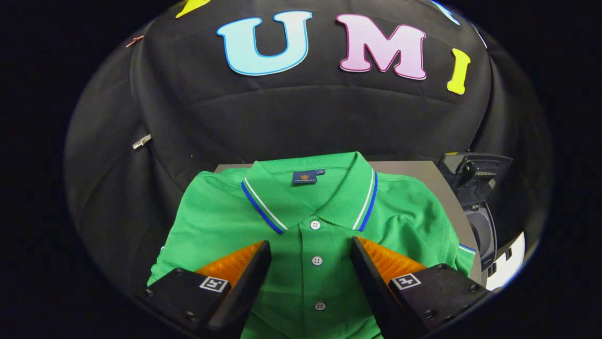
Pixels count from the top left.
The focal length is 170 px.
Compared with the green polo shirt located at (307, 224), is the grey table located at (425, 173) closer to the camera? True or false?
false
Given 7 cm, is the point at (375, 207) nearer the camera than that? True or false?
false
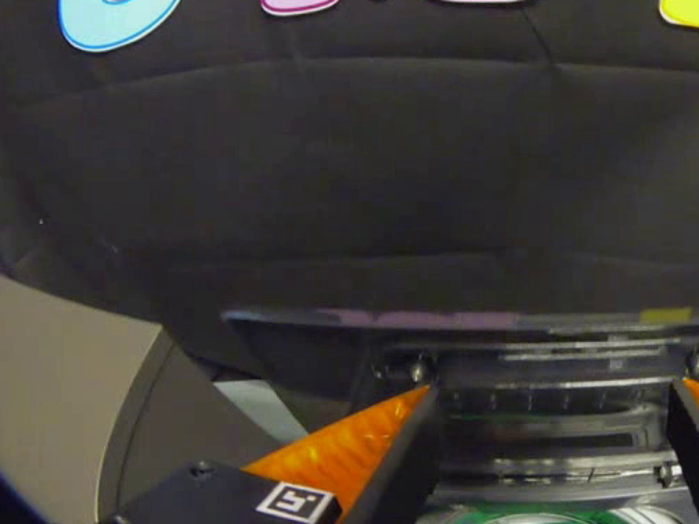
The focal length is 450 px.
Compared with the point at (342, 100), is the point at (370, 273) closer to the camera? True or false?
false
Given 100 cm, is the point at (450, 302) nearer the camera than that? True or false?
true
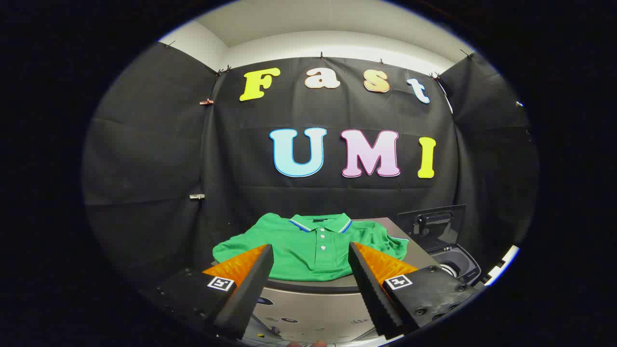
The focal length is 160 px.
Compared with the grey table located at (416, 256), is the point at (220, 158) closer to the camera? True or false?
false
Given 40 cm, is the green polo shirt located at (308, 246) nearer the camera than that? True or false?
true
